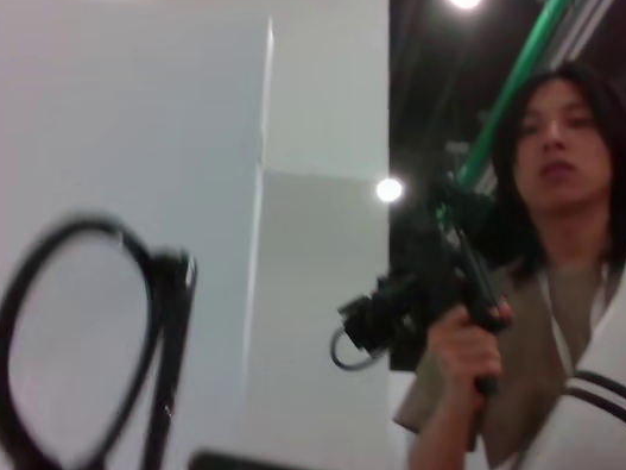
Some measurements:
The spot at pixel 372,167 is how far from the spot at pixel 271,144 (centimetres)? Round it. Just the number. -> 29
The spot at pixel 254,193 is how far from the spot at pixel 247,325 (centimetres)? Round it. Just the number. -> 17
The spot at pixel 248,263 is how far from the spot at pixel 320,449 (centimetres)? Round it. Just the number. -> 83
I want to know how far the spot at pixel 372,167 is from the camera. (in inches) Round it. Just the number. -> 80
